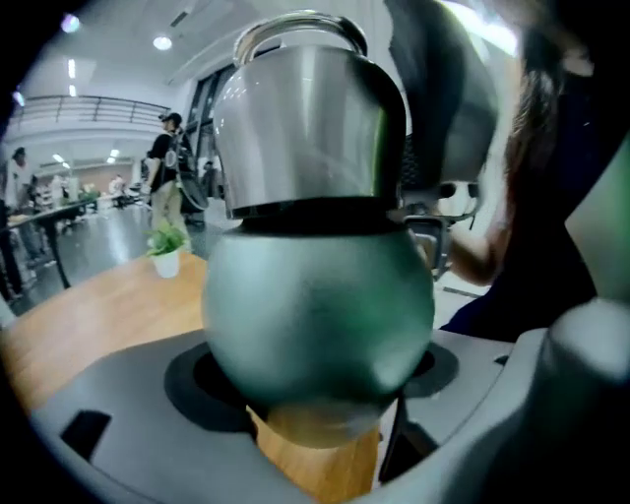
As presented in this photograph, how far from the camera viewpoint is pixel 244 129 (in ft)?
0.118

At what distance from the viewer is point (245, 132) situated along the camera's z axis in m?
0.036

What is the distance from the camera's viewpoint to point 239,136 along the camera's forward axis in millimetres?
37

